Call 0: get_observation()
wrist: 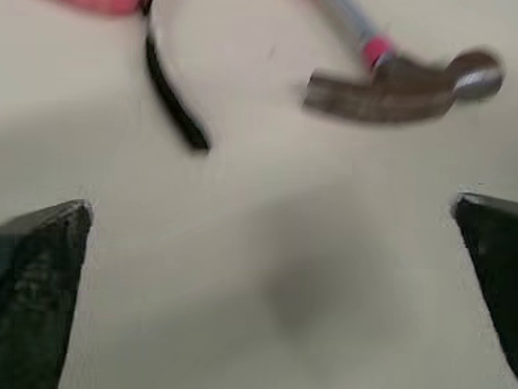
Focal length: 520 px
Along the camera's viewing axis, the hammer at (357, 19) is 18.9 cm out.
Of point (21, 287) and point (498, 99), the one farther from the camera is point (498, 99).
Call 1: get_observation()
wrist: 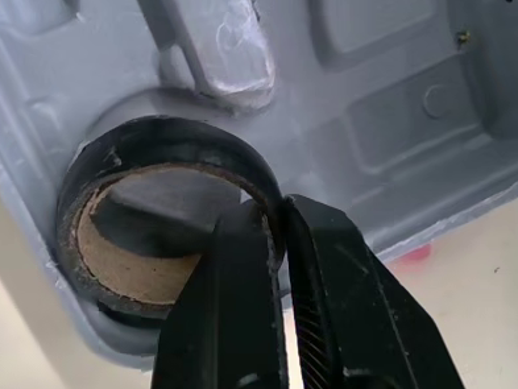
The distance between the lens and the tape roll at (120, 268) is 10.5 cm.
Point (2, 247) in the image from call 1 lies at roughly 10.3 cm from the camera.
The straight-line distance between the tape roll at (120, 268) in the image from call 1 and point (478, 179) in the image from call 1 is 7.8 cm.
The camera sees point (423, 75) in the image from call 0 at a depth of 17.4 cm.
